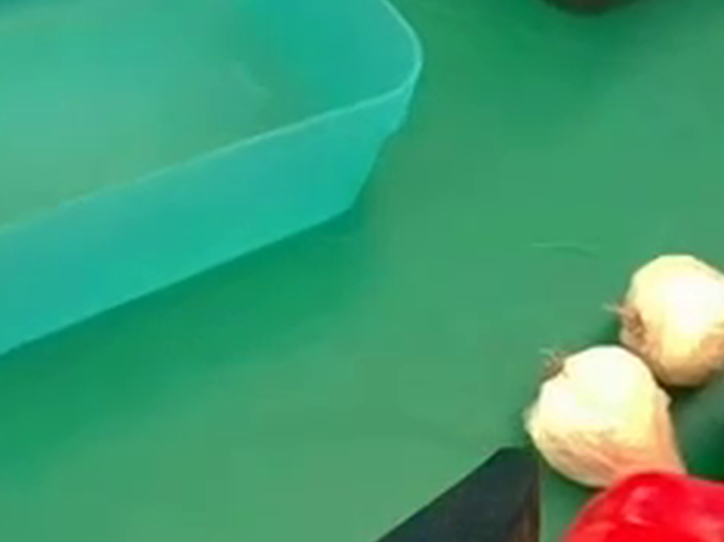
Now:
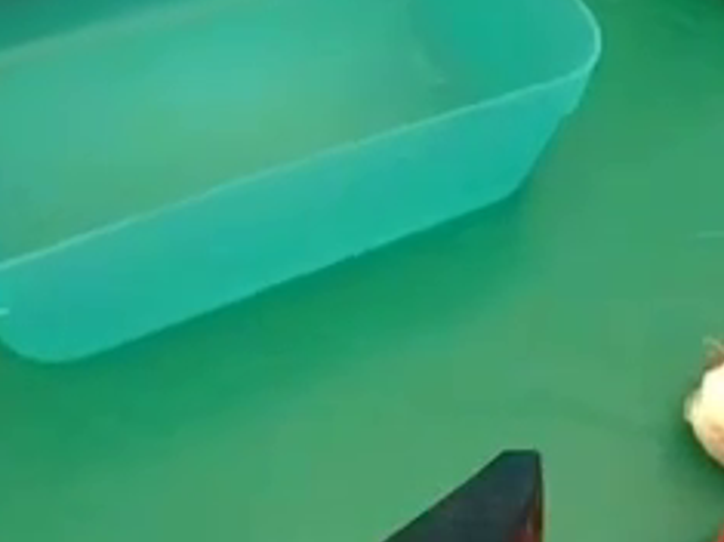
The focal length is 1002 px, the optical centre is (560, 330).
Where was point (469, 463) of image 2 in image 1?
[305, 488]
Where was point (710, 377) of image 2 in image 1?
[546, 388]
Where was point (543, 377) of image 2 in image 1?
[380, 396]
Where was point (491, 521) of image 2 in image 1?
on the gripper
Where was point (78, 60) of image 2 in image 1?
out of view
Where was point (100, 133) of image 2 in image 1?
out of view
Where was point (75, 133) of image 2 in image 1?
out of view
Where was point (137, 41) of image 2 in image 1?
out of view
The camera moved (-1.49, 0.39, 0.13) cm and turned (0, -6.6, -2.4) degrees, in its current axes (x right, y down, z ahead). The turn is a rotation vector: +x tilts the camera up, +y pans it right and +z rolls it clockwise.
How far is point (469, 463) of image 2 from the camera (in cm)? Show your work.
Match in image 1: (305, 488)
Lens distortion: small
Corrected for the turn = (305, 488) rotated by (0, 6.6, 2.4) degrees = (419, 476)
Shift in x = 419 - 469 = -50 px
Pixels from centre = 419 - 560 = -141 px
Depth = (focal length * move right - pixels from centre * move ahead) / shift = (1002 * (-1.49) - (-141) * 0.13) / (-50) = (-1492.98 - (-18.33)) / (-50) = -1474.65 / (-50) = 29.5 cm
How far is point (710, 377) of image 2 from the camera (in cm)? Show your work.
Match in image 1: (546, 388)
Lens distortion: small
Corrected for the turn = (546, 388) rotated by (0, 6.6, 2.4) degrees = (659, 390)
Shift in x = 659 - 710 = -51 px
Pixels from centre = 659 - 560 = 99 px
Depth = (focal length * move right - pixels from centre * move ahead) / shift = (1002 * (-1.49) - 99 * 0.13) / (-51) = (-1492.98 - 12.87) / (-51) = -1505.85 / (-51) = 29.5 cm
